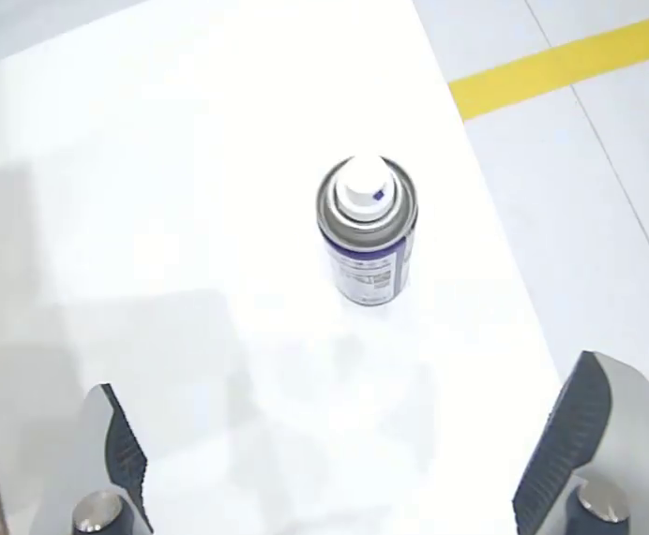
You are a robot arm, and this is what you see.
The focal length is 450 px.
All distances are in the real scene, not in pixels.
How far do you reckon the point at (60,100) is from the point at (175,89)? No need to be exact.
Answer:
85 mm.
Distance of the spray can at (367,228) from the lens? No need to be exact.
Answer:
185 mm.
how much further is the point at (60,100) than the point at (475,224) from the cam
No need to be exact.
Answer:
71 mm.
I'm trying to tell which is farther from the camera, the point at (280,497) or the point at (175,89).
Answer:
The point at (175,89).
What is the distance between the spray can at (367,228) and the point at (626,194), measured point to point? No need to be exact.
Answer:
939 mm.
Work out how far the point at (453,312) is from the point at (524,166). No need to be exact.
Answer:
804 mm.
